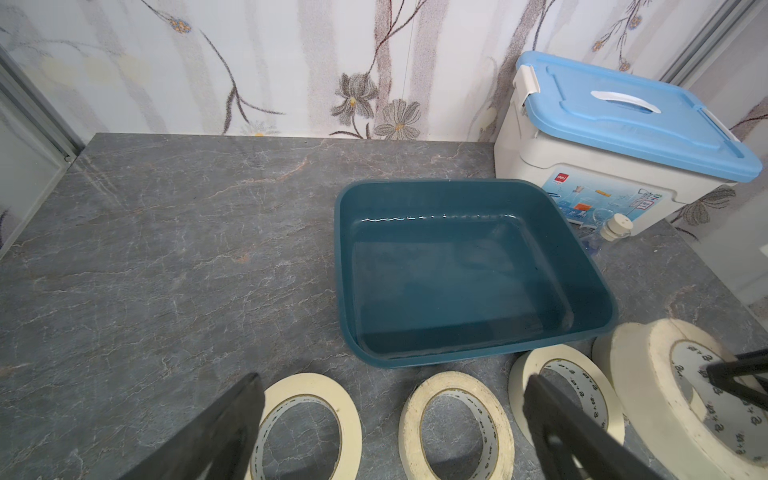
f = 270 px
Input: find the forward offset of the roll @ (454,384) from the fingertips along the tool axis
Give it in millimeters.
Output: 130 millimeters.
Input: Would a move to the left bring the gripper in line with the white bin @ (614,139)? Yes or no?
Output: No.
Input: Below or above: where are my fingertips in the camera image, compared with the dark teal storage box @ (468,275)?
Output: Below.
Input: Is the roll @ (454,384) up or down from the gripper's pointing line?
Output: Down.
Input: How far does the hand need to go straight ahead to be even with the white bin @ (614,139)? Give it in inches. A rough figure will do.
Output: 12 inches.
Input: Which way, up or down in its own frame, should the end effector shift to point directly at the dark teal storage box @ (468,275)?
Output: Down.
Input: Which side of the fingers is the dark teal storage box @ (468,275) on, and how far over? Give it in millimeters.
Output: Right 117 millimeters.
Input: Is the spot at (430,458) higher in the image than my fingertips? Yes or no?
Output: No.
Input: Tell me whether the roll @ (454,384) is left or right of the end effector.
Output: Right.
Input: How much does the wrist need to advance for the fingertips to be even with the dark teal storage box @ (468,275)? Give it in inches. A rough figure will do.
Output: 11 inches.
